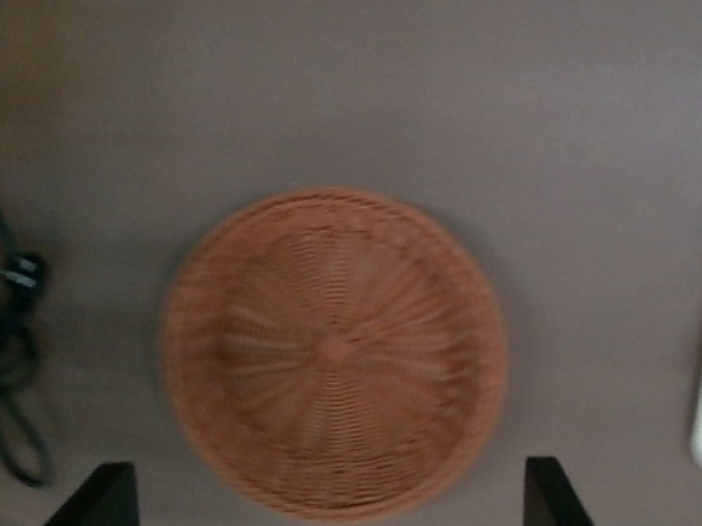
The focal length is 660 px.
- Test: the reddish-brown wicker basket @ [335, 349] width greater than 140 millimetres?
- Yes
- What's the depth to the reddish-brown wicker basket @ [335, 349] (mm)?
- 600 millimetres
